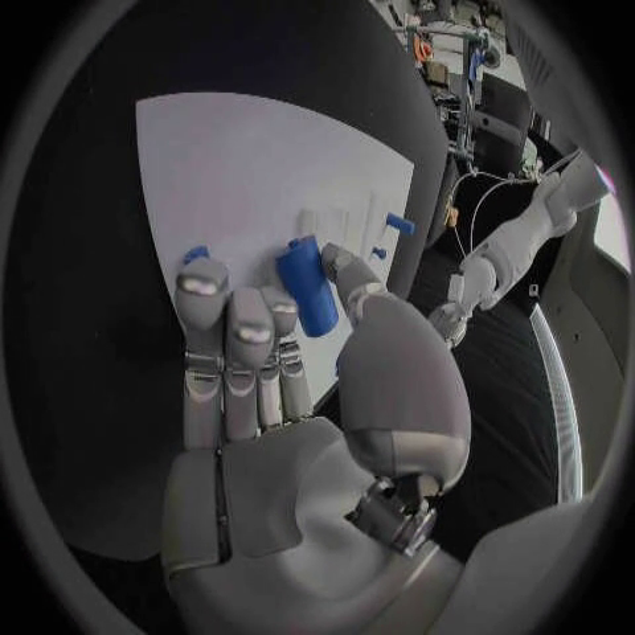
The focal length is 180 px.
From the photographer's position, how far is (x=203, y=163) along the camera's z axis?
0.228ft

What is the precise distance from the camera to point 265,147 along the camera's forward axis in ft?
0.291

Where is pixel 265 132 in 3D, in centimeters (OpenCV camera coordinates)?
(-2.9, -8.9, 8.4)

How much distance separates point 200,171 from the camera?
0.071m

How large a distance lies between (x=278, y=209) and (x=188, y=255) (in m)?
0.066

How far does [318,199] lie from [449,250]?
3.264 meters

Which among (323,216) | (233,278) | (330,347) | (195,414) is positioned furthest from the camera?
(330,347)

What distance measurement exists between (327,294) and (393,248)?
245mm

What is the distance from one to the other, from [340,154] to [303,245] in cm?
8.0

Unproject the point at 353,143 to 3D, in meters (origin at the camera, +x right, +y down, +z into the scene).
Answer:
(0.039, -0.131, 0.135)

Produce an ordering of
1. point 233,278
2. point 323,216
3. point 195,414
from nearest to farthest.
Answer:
point 195,414, point 233,278, point 323,216

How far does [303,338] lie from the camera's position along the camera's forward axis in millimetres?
215

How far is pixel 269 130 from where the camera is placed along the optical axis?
85 mm

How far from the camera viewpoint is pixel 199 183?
0.240 ft

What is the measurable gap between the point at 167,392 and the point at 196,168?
0.442ft

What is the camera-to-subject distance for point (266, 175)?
0.099 meters

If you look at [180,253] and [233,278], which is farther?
[233,278]

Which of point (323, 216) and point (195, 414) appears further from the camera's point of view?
point (323, 216)

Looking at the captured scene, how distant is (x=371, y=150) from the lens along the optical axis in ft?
0.510

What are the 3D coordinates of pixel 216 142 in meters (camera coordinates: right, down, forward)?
(-0.051, -0.074, 0.069)

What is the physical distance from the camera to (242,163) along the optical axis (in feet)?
0.279

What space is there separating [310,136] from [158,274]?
127mm

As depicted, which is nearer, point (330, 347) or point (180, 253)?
point (180, 253)
